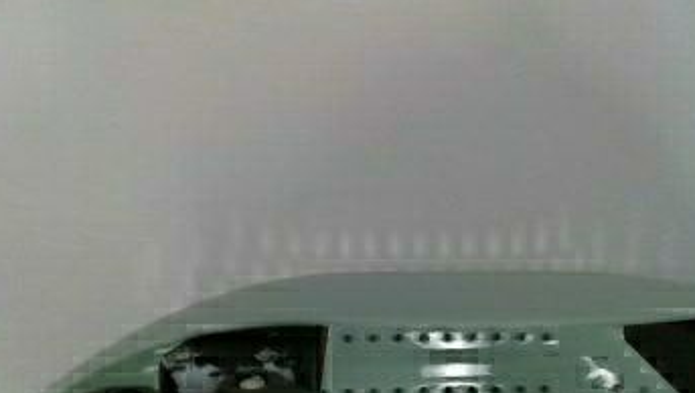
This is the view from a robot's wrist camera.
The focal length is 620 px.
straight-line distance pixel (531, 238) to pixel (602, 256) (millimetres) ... 21
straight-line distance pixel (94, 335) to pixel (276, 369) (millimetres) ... 106
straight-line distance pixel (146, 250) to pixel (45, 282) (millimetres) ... 33
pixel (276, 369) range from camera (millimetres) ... 109
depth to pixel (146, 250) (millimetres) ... 191
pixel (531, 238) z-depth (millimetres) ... 188
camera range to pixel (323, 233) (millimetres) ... 190
